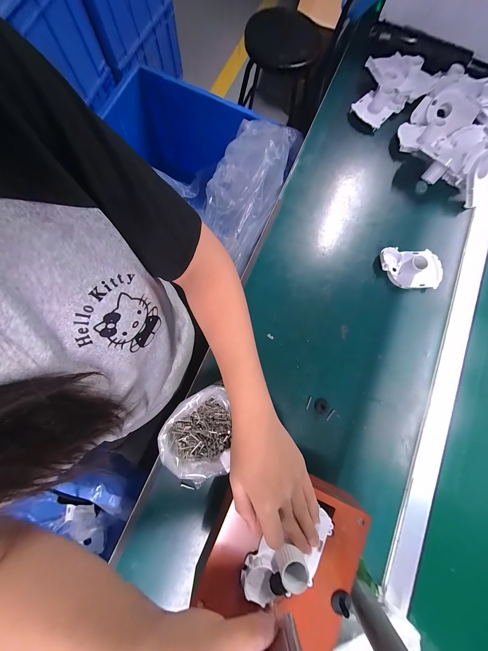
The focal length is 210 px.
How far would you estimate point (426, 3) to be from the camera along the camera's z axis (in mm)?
365

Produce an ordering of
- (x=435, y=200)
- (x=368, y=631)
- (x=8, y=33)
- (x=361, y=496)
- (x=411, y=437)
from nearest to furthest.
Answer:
(x=8, y=33) → (x=368, y=631) → (x=361, y=496) → (x=411, y=437) → (x=435, y=200)

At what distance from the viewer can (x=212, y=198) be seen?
458 millimetres

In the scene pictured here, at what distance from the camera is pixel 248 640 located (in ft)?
0.571

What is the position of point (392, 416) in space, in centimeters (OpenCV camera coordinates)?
(22.9, 13.9, 32.1)

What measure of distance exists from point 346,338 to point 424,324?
0.137m

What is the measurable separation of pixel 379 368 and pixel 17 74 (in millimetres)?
456

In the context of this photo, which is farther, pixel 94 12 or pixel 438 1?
pixel 94 12

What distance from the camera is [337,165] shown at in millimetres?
407

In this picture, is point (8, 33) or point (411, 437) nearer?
point (8, 33)

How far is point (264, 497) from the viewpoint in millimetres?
190

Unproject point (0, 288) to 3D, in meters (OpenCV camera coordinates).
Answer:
(-0.170, -0.026, 0.146)

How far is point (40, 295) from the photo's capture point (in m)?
0.168

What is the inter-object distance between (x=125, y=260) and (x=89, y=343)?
88mm

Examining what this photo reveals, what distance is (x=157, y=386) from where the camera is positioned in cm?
34.7

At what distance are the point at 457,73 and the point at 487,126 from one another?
12.4 cm

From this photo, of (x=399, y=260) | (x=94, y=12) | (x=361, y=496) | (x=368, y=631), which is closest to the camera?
(x=368, y=631)

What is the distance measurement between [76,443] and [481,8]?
89.2 centimetres

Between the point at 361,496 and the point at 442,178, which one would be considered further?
the point at 442,178

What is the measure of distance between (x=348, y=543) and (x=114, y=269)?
1.241 feet

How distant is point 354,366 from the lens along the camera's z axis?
1.094 ft

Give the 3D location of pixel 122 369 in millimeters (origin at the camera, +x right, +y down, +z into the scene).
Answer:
(-143, 52, 248)

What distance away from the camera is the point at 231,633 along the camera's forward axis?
175 mm
